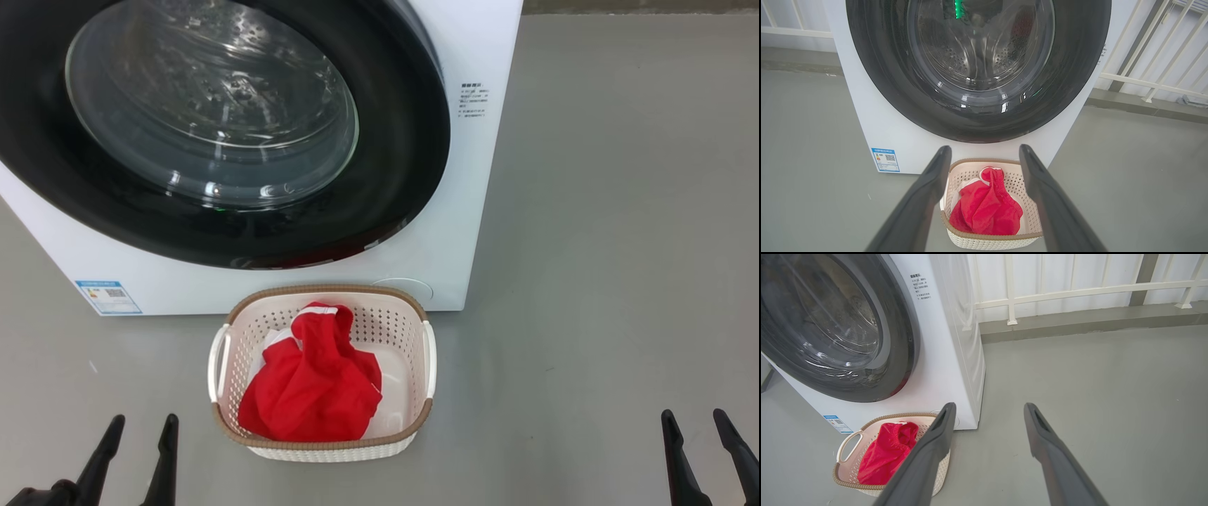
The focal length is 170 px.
Which of the white railing @ 1074,293 and the point at 917,482 is at the front, depth-wise? Format: JSON
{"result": "point at 917,482"}
Estimate depth: the basket @ 850,473. Report lengths in centimetres. Format: JSON
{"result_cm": 50.1}
Guess how far the point at 1063,321 is from the lens. Report lengths in centimetres. Format: JSON
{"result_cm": 123.7}
distance from camera to the point at 1128,325? Report lengths in centimetres. Format: JSON
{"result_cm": 112.6}
Depth check: is the point at 833,417 in front of the point at 955,461 from the camera's point of view? Format: JSON
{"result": false}
Is the point at 990,303 nearer than 60 centimeters to the camera or not? Format: JSON
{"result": false}
Give the depth of the point at 928,412 relative to the camera. Report lengths in centimetres. Format: JSON
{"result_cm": 60.3}
I'm wondering how far the point at 955,461 is from the basket @ 850,473. Report lengths in centimetres. Format: JSON
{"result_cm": 31.5}
